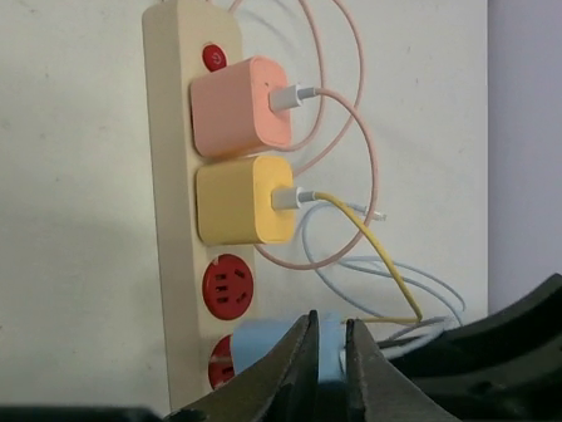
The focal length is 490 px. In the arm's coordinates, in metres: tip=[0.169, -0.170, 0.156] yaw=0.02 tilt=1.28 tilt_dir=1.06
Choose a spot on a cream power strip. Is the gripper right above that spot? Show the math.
Cream power strip: pixel (193, 37)
Spot straight below the gripper: (63, 319)
Error right in the picture ≈ 0.040 m
Error up in the picture ≈ 0.148 m
Picture right, in the arm's axes = (cos(yaw), sin(yaw)) = (cos(0.02), sin(0.02)) = (1.000, 0.020)
Picture up, in the arm's axes = (-sin(yaw), cos(yaw)) = (-0.020, 1.000)
Move = error right × picture right + error up × picture up = 0.040 × (1.000, 0.020) + 0.148 × (-0.020, 1.000) = (0.037, 0.149) m
Goal = tip + move = (0.169, -0.170) + (0.037, 0.149) = (0.206, -0.021) m
Length of the move = √(0.037² + 0.149²) = 0.154 m
Lined up (within 0.02 m)? 0.154 ≥ 0.02, so no
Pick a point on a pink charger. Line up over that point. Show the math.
Pink charger: pixel (235, 122)
Spot straight below the gripper: (63, 319)
Error right in the picture ≈ 0.041 m
Error up in the picture ≈ 0.095 m
Picture right, in the arm's axes = (cos(yaw), sin(yaw)) = (cos(0.02), sin(0.02)) = (1.000, 0.020)
Picture up, in the arm's axes = (-sin(yaw), cos(yaw)) = (-0.020, 1.000)
Move = error right × picture right + error up × picture up = 0.041 × (1.000, 0.020) + 0.095 × (-0.020, 1.000) = (0.039, 0.096) m
Goal = tip + move = (0.169, -0.170) + (0.039, 0.096) = (0.208, -0.074) m
Length of the move = √(0.039² + 0.096²) = 0.104 m
Already lined up (within 0.02 m)? 0.104 ≥ 0.02, so no
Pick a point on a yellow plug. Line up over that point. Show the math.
Yellow plug: pixel (235, 190)
Spot straight below the gripper: (63, 319)
Error right in the picture ≈ 0.044 m
Error up in the picture ≈ 0.062 m
Picture right, in the arm's axes = (cos(yaw), sin(yaw)) = (cos(0.02), sin(0.02)) = (1.000, 0.020)
Picture up, in the arm's axes = (-sin(yaw), cos(yaw)) = (-0.020, 1.000)
Move = error right × picture right + error up × picture up = 0.044 × (1.000, 0.020) + 0.062 × (-0.020, 1.000) = (0.043, 0.063) m
Goal = tip + move = (0.169, -0.170) + (0.043, 0.063) = (0.212, -0.107) m
Length of the move = √(0.043² + 0.063²) = 0.076 m
Already lined up (within 0.02 m)? 0.076 ≥ 0.02, so no
